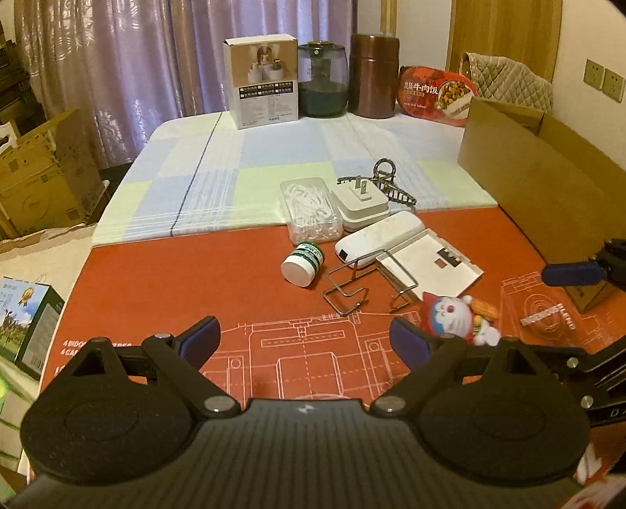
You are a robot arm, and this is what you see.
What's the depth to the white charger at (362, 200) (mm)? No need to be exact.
326 millimetres.
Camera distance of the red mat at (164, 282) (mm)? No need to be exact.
280 millimetres.
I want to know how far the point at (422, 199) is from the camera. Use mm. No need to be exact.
372 millimetres.
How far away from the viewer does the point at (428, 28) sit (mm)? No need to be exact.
621 millimetres.
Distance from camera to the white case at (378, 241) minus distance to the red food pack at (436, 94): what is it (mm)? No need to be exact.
-262 millimetres.
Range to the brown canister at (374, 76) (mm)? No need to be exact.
528 millimetres.
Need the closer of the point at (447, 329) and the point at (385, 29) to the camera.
The point at (447, 329).
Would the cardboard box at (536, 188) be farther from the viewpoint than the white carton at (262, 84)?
No.
